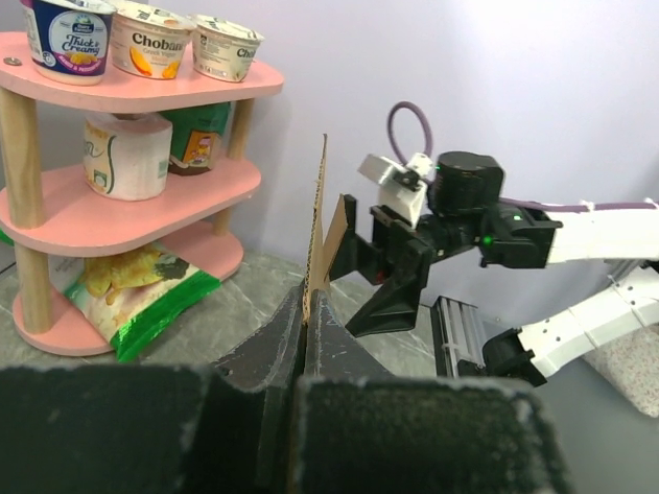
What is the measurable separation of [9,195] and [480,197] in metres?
0.490

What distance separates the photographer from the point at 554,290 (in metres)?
0.870

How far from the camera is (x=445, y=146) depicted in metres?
0.741

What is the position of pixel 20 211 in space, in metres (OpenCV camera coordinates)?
(-0.321, -0.037, 0.418)

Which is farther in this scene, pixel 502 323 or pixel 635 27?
pixel 502 323

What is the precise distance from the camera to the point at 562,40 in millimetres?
632

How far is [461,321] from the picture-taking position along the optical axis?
34.14 inches

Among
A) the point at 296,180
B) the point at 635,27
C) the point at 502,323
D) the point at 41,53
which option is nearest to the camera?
the point at 41,53

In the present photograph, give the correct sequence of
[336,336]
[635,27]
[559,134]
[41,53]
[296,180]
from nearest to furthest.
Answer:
[336,336] → [41,53] → [635,27] → [559,134] → [296,180]

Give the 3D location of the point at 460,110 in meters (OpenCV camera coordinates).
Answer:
(0.226, -0.237, 0.707)

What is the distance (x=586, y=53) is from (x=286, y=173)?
21.31 inches

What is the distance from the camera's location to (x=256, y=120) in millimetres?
767

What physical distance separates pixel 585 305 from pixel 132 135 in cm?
63.1

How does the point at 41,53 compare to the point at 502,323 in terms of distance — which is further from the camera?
the point at 502,323

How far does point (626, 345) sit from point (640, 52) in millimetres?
527

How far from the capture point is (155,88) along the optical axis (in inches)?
16.38

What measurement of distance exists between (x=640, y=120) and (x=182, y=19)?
0.716 metres

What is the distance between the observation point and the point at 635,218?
0.463 m

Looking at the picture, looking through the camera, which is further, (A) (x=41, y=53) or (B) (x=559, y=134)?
(B) (x=559, y=134)

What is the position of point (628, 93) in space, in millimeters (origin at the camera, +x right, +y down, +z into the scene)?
(481, -247, 656)

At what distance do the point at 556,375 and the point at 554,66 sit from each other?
0.575m

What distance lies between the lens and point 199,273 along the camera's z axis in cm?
61.0

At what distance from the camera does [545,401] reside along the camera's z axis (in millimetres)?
738
